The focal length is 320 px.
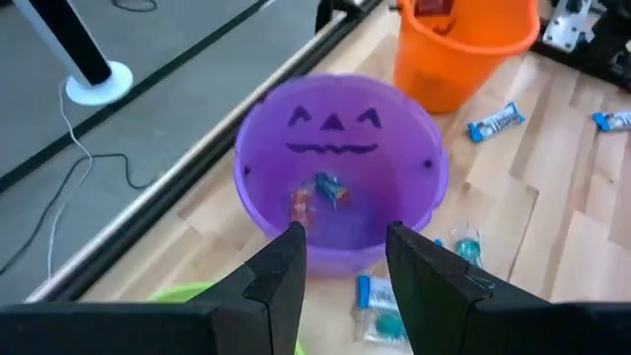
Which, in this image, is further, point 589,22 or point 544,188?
point 589,22

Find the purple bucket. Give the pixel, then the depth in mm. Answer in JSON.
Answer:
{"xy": [339, 169], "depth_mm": 390}

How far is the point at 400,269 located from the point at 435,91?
0.377m

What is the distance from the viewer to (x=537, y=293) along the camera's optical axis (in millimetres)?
344

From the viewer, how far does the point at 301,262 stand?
0.090 m

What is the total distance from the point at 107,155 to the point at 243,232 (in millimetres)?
1320

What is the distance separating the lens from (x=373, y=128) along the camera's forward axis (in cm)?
34.2

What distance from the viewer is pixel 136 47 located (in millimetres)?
1714

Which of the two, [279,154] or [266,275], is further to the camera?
[279,154]

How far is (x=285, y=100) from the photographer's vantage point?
0.986ft

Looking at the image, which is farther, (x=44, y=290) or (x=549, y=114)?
(x=549, y=114)

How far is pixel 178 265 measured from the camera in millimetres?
337

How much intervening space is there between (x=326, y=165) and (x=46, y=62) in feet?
6.429

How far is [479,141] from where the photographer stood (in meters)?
0.441

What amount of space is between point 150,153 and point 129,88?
0.432 m

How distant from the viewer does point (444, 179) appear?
0.824 feet

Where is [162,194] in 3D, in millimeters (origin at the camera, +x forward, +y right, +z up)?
(364, -179, -16)

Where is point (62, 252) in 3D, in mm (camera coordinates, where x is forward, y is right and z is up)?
(1159, -938, -266)
